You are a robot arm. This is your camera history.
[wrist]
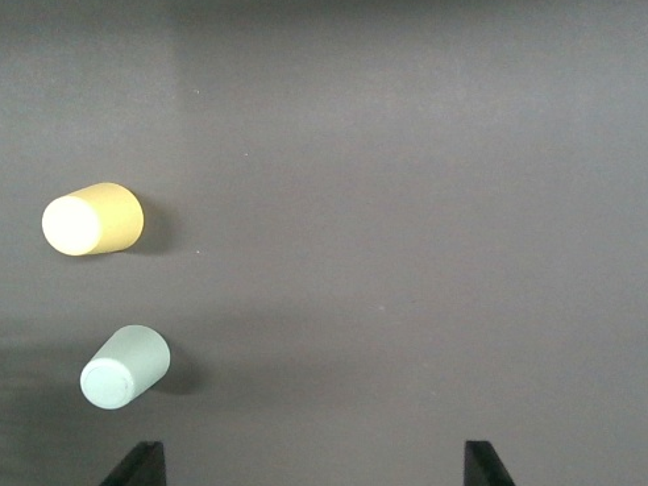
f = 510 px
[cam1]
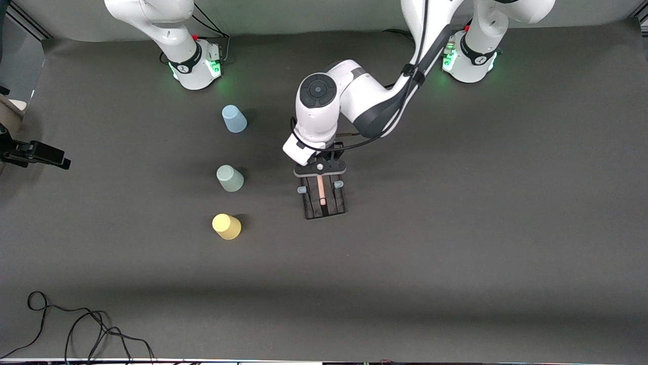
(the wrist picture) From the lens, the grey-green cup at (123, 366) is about 0.52 meters away.
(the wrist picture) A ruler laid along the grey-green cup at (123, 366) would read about 0.11 meters.
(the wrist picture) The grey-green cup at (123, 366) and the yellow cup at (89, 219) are 0.15 meters apart.
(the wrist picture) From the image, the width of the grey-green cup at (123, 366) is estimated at 0.07 meters.
